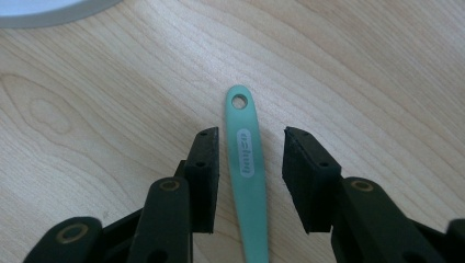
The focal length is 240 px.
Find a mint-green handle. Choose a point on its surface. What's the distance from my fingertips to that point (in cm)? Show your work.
Where the fingertips would meet: pixel (250, 145), depth ≈ 11.2 cm
Mint-green handle: pixel (242, 132), depth ≈ 12.6 cm
Forward = object depth - fingertip depth = 12.6 - 11.2 = 1.4 cm
Right of the fingertips ≈ -0.3 cm
Down from the fingertips ≈ -0.6 cm
Distance = √(forward² + right² + down²) = √(1.4² + (-0.3)² + (-0.6)²) = 1.6 cm
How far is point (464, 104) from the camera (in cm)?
13.2
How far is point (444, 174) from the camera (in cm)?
13.3
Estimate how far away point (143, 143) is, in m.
0.128
